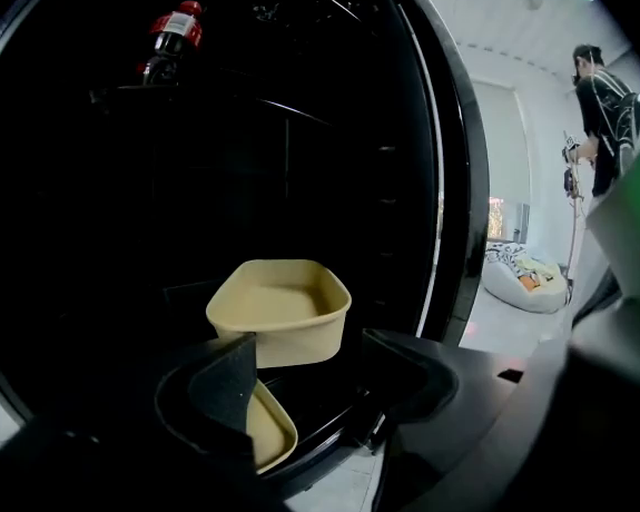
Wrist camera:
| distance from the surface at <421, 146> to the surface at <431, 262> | 11.6 cm. |
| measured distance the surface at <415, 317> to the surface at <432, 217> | 11.0 cm. |
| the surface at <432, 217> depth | 14.4 cm. |
